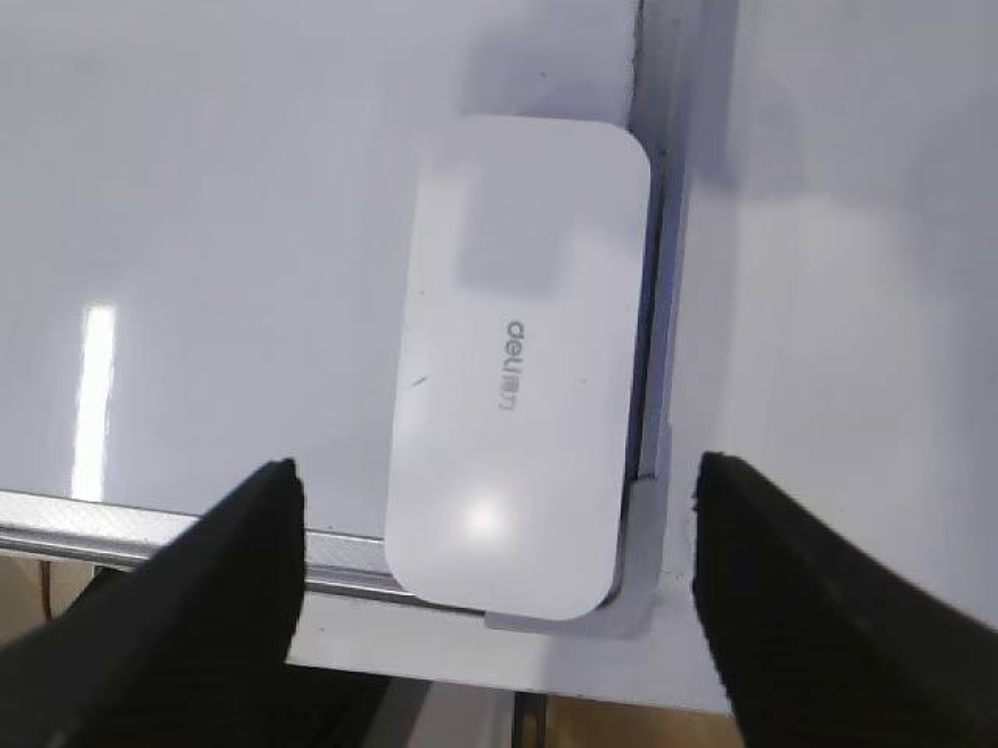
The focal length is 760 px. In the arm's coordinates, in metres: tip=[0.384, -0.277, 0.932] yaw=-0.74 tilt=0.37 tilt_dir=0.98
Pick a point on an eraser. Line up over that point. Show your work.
Eraser: at (515, 366)
Spot straight below the gripper: (508, 420)
Error right in the picture ~ 0.001 m
Error up in the picture ~ 0.015 m
Picture right, in the arm's axes = (cos(yaw), sin(yaw)) = (cos(-0.74), sin(-0.74)) = (0.738, -0.674)
Picture up, in the arm's axes = (-sin(yaw), cos(yaw)) = (0.674, 0.738)
Move = error right * picture right + error up * picture up = 0.001 * (0.738, -0.674) + 0.015 * (0.674, 0.738) = (0.011, 0.010) m
Goal = tip + move = (0.384, -0.277) + (0.011, 0.010) = (0.395, -0.267) m
Length of the move = sqrt(0.011**2 + 0.010**2) = 0.015 m
Lined up before the move (within 0.02 m)? 0.015 < 0.02, so yes
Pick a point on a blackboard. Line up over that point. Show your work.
Blackboard: at (219, 236)
Spot straight below the gripper: (508, 420)
Error right in the picture ~ -0.093 m
Error up in the picture ~ 0.053 m
Picture right, in the arm's axes = (cos(yaw), sin(yaw)) = (cos(-0.74), sin(-0.74)) = (0.738, -0.674)
Picture up, in the arm's axes = (-sin(yaw), cos(yaw)) = (0.674, 0.738)
Move = error right * picture right + error up * picture up = -0.093 * (0.738, -0.674) + 0.053 * (0.674, 0.738) = (-0.033, 0.102) m
Goal = tip + move = (0.384, -0.277) + (-0.033, 0.102) = (0.351, -0.175) m
Length of the move = sqrt((-0.033)**2 + 0.102**2) = 0.107 m
Lined up before the move (within 0.02 m)? 0.107 >= 0.02, so no
